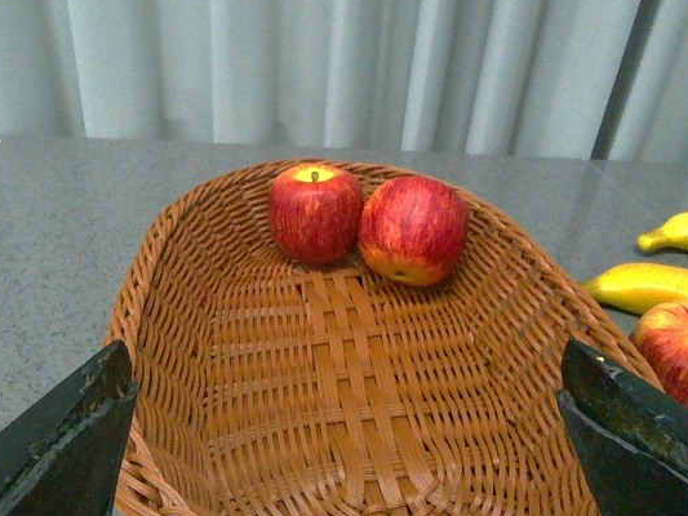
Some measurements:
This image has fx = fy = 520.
Of the two sideways gaps around the banana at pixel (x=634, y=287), is the gap to the left border the smaller one?
Answer:
No
If the dark red apple at pixel (x=315, y=200) slid into the streaked apple at pixel (x=669, y=334), which way would the streaked apple at pixel (x=669, y=334) get knocked from the camera's view, left or right?
Answer:
Right
Sliding the banana away from the dark red apple at pixel (x=315, y=200)? Push it right or left, as the camera sees it?
Answer:
Right
If a vertical line through the gripper splits the frame and I delete the piece holding the streaked apple at pixel (x=669, y=334), is it the right or left piece that gets deleted?
Answer:
Right
